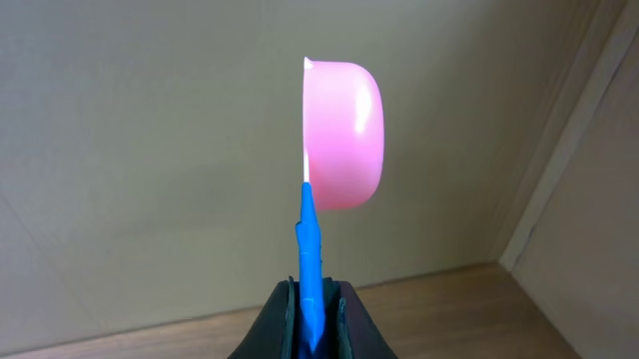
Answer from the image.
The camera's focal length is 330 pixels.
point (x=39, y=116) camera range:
33.5 centimeters
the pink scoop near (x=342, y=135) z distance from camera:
13.1 centimeters
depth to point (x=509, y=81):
42.7 centimeters
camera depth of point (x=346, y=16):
33.9 centimeters
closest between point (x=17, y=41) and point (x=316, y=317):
Point (x=316, y=317)
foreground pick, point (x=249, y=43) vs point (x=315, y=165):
Point (x=315, y=165)
